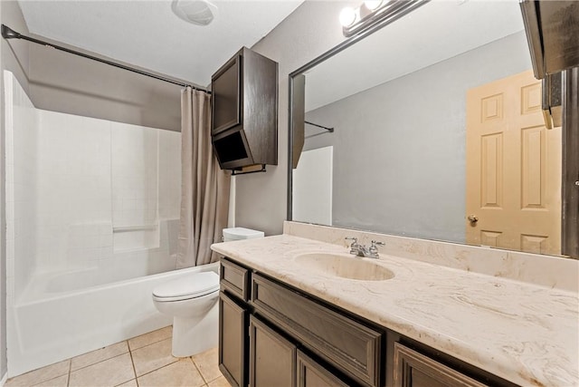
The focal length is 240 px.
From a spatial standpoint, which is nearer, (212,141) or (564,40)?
(564,40)

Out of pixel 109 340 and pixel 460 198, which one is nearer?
pixel 460 198

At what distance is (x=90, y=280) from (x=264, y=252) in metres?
2.11

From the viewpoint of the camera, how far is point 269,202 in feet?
6.50

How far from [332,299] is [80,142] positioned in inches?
106

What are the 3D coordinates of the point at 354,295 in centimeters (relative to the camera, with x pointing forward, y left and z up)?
(71, -19, -29)

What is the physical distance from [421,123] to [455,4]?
489 mm

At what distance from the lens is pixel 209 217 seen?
2367 mm

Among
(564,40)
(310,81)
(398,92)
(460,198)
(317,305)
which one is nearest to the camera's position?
(564,40)

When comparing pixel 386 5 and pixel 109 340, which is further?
pixel 109 340

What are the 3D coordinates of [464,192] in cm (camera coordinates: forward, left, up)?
(97, -70, 0)

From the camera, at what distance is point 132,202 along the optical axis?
2.52m

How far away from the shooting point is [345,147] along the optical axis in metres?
1.43

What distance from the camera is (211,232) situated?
7.75 feet

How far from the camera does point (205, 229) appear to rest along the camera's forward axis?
2.33m

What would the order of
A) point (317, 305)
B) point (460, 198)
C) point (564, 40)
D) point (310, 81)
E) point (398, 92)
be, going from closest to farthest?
point (564, 40) → point (317, 305) → point (460, 198) → point (398, 92) → point (310, 81)

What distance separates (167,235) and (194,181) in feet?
2.77

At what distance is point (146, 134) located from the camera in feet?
8.49

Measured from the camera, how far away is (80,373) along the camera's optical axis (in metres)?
1.51

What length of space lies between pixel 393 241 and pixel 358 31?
44.4 inches

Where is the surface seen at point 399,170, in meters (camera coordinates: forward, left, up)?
(1.18, -0.53, 0.11)

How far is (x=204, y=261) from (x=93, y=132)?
1.62 meters

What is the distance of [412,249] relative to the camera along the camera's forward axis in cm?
108
